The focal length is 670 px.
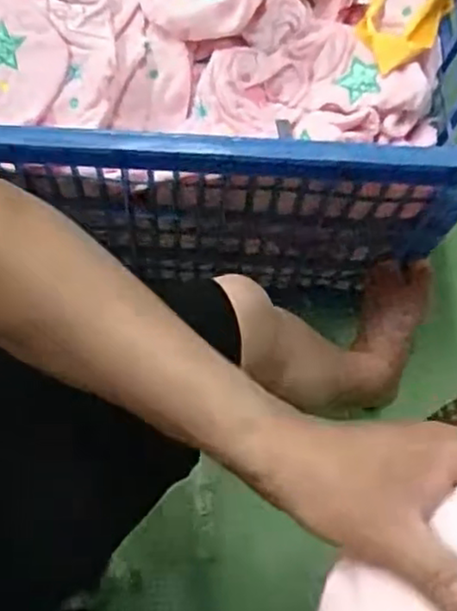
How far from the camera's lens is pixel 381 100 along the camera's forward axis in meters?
0.85

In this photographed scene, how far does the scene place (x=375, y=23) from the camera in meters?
0.89

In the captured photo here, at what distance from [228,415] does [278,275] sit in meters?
0.68

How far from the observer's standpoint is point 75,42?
808mm

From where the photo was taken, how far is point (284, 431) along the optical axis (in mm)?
342

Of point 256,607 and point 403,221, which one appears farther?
point 256,607

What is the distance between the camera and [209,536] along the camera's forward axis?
97.0cm

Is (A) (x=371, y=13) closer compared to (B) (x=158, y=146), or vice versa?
(B) (x=158, y=146)

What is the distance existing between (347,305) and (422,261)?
167 mm

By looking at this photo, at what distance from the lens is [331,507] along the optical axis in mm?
329

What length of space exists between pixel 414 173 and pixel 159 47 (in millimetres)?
368

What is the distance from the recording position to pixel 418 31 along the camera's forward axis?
83.7cm

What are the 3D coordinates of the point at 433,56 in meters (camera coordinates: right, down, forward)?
(0.259, -0.318, 0.856)

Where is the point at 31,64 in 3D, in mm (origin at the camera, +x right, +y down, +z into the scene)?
(-249, -306, 817)

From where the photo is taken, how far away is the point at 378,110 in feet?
2.80

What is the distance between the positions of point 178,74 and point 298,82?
0.519 ft

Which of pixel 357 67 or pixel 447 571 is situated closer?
pixel 447 571

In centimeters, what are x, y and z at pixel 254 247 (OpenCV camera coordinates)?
(3.6, -8.4, 94.9)

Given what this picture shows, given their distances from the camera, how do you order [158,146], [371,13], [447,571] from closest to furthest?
[447,571], [158,146], [371,13]

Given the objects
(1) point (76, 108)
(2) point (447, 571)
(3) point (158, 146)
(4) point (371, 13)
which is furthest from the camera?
(4) point (371, 13)

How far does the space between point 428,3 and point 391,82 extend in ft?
0.37

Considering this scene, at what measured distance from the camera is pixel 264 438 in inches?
13.47

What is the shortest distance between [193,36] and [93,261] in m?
0.57
